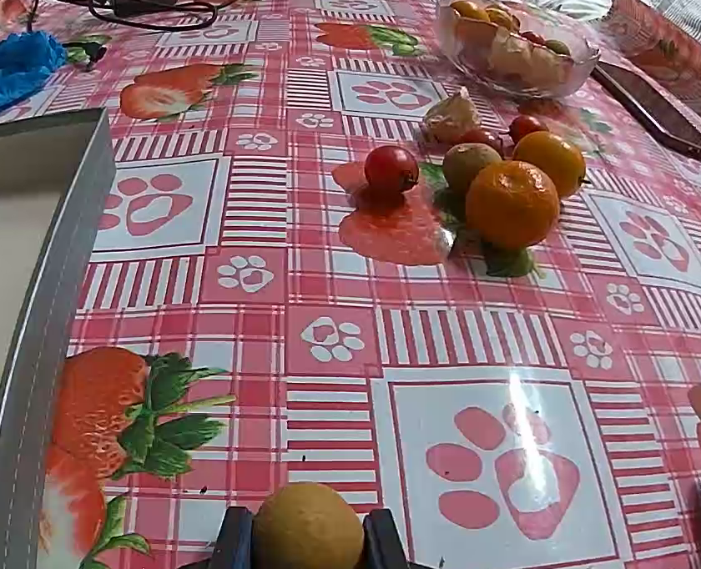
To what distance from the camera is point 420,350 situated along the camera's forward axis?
16.2 cm

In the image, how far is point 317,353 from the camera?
156 mm

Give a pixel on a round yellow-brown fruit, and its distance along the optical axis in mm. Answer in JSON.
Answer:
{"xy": [307, 558], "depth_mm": 92}

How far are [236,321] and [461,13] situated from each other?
0.971ft

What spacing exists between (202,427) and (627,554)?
0.130 metres

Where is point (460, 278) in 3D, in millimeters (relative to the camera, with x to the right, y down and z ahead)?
(41, -3, 189)

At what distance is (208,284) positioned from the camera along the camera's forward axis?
0.172 m

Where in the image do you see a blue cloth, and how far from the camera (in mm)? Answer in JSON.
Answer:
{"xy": [14, 69], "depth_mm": 300}

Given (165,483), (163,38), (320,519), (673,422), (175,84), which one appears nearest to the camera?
(320,519)

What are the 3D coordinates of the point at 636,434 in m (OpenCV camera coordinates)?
(0.099, 0.045, 0.150)

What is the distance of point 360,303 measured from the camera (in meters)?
0.174

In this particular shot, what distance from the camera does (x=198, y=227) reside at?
0.632 ft

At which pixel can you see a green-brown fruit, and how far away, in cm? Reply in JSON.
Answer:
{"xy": [464, 166], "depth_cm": 21.6}

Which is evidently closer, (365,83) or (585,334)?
(585,334)

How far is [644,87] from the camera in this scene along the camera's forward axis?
0.428m

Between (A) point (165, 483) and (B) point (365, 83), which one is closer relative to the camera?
(A) point (165, 483)

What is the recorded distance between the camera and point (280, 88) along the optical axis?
293 mm

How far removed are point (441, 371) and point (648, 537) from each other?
85mm

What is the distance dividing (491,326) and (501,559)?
0.266 ft

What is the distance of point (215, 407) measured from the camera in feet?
0.454
